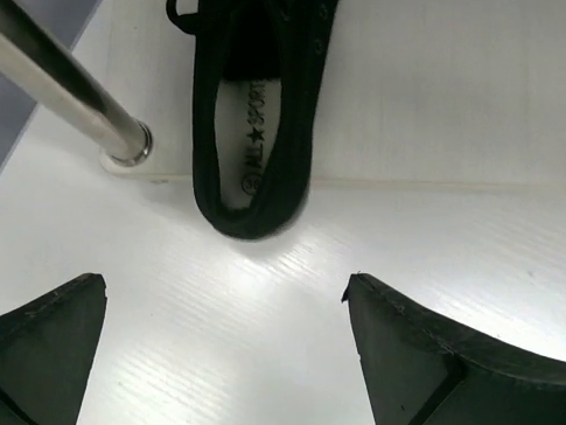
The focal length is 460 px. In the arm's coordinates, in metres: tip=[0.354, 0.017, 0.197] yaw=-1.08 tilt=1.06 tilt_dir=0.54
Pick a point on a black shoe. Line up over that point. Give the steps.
Black shoe: pixel (261, 21)
Going straight down, the gripper lands at: (257, 297)
Gap right in the picture ~ 0.010 m
Gap up in the picture ~ 0.140 m
Picture right, in the arm's axes = (cos(yaw), sin(yaw)) = (cos(-1.08), sin(-1.08)) = (0.471, -0.882)
Picture up, in the arm's axes = (-sin(yaw), cos(yaw)) = (0.882, 0.471)
Move = gap right * picture right + gap up * picture up = 0.010 * (0.471, -0.882) + 0.140 * (0.882, 0.471) = (0.128, 0.057) m
Target = tip + move = (0.354, 0.017) + (0.128, 0.057) = (0.482, 0.074) m
Distance to move = sqrt(0.128**2 + 0.057**2) = 0.140 m
Lined up already (within 0.02 m)? 0.140 >= 0.02, so no
